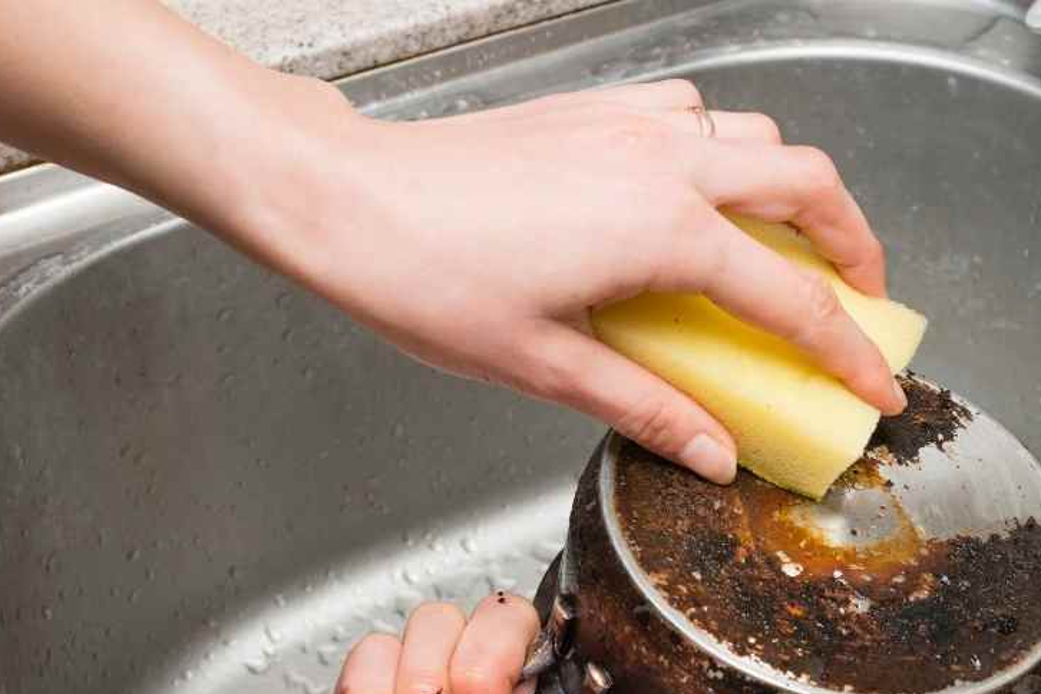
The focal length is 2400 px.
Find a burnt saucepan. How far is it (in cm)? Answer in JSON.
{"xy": [790, 657], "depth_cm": 62.1}
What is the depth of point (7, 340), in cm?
76.0
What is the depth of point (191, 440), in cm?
83.5
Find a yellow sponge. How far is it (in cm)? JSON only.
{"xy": [766, 370], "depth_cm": 65.8}
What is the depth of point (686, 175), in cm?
65.6
